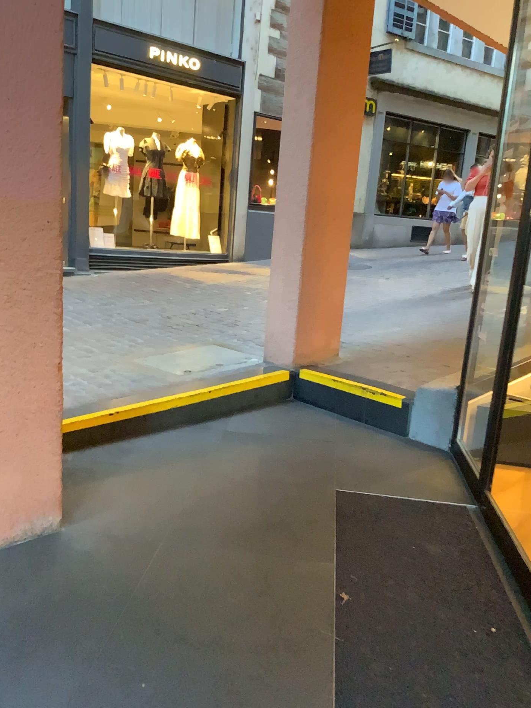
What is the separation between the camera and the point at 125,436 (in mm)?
3024

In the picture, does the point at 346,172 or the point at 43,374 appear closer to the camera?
the point at 43,374

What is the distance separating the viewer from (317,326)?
402 cm

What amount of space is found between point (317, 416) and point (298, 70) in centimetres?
206

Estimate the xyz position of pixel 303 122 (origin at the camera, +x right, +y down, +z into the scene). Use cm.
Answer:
(23, -140, 364)

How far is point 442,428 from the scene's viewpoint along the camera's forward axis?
10.5 ft

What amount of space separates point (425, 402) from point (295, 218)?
143cm

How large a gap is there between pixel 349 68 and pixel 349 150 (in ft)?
1.57

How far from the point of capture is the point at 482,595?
1931 mm

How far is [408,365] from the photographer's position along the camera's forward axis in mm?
3957

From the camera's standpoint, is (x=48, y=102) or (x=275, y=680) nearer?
(x=275, y=680)

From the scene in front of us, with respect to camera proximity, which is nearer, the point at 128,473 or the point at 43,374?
the point at 43,374

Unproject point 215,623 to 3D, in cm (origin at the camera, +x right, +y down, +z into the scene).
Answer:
(-14, 75, 170)

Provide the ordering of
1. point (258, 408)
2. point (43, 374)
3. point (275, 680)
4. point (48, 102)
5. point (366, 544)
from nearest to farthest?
1. point (275, 680)
2. point (48, 102)
3. point (43, 374)
4. point (366, 544)
5. point (258, 408)

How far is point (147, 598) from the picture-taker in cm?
179

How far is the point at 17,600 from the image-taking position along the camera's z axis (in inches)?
68.1

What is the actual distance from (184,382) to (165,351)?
712mm

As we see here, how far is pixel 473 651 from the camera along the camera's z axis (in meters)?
1.66

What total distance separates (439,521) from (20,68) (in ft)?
7.01

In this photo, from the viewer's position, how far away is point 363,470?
9.36 feet

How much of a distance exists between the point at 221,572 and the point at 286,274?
2.37 meters

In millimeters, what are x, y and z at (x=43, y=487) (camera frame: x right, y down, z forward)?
(-751, 451, 2052)

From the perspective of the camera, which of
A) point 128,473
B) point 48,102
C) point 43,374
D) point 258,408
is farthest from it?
point 258,408
